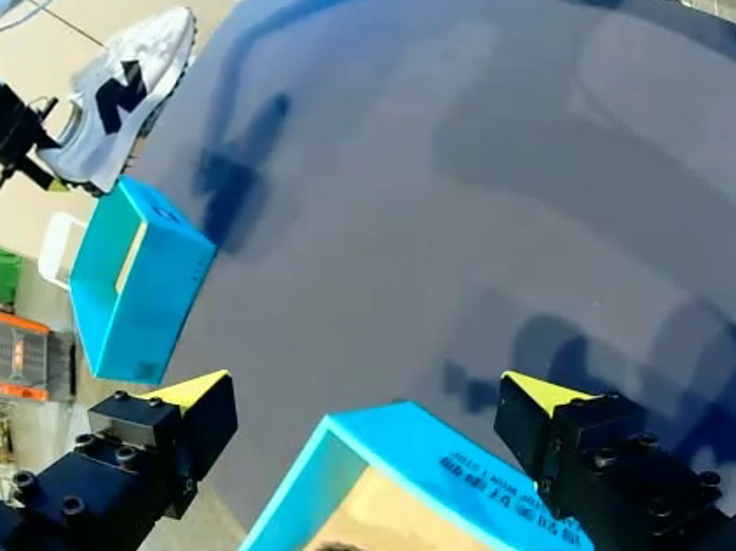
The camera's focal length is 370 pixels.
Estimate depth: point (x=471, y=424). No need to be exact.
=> approx. 34 centimetres
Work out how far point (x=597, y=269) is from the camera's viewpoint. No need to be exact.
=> approx. 31 centimetres
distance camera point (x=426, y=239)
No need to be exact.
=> approx. 41 centimetres
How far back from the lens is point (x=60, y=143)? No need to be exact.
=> approx. 32 centimetres
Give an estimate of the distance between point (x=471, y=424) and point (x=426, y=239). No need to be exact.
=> approx. 20 centimetres
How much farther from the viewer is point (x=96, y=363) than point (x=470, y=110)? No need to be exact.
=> approx. 11 centimetres
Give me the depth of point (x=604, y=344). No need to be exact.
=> approx. 29 centimetres
